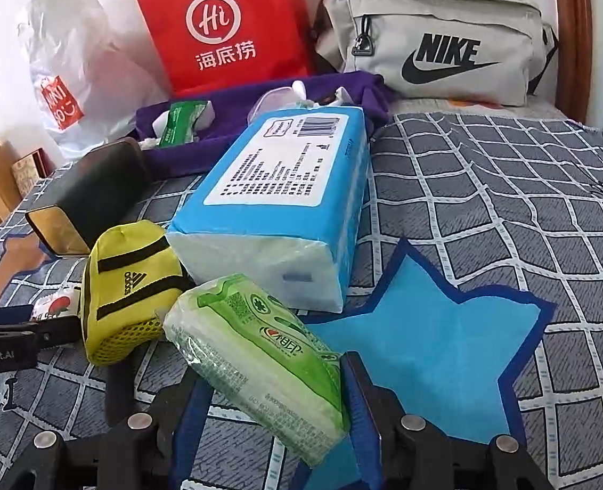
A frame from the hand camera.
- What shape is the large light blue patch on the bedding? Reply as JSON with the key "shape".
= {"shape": "star"}
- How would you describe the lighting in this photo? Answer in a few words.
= Bright and fairly even
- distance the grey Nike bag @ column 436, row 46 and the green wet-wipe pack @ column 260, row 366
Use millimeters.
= 447
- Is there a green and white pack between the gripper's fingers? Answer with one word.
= Yes
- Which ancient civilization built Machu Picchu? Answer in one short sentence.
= The Inca built Machu Picchu.
